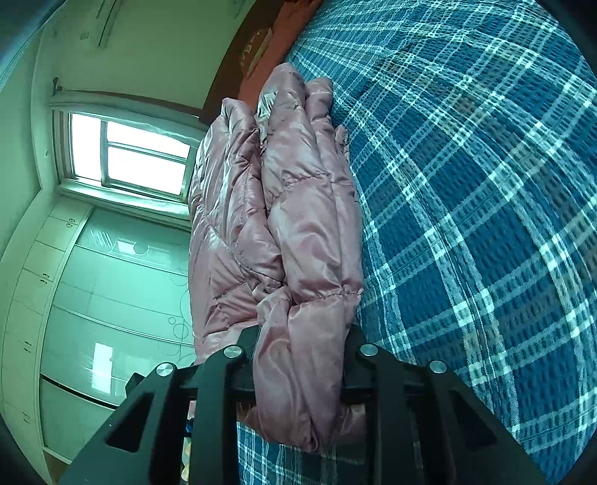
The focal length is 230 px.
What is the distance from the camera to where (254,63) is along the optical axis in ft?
3.282

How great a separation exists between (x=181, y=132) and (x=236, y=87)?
580mm

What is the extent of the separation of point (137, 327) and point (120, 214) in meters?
1.451

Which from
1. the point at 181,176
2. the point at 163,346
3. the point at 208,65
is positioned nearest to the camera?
the point at 208,65

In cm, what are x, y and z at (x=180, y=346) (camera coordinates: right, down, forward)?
(-116.8, 91.8, 184.5)

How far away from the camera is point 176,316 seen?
1.968 meters

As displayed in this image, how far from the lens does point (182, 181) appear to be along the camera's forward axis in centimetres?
229.6

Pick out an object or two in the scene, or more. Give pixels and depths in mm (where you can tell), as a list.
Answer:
- bright window (130, 157)
- tall wardrobe (111, 291): 1713 mm

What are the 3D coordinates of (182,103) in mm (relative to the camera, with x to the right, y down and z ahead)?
(-1053, -1283, 1512)

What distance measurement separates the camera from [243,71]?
1.080 metres

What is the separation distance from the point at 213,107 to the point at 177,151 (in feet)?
2.457

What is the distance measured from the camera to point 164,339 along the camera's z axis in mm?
1792

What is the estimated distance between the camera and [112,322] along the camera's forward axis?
5.153 feet

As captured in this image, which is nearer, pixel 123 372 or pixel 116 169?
pixel 123 372

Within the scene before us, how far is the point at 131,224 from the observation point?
220.9 cm

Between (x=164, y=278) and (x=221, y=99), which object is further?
(x=164, y=278)

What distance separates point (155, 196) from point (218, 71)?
5.475 ft

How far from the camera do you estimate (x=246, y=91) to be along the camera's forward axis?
3.786 feet
